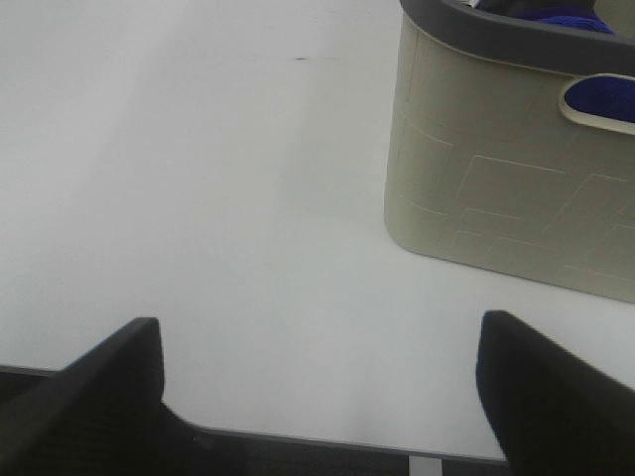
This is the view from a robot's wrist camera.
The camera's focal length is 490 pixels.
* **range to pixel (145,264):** 36.5 cm
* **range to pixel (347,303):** 35.0 cm
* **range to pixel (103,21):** 51.8 cm
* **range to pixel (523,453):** 10.0 cm
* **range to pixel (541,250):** 32.5 cm
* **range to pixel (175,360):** 32.6 cm
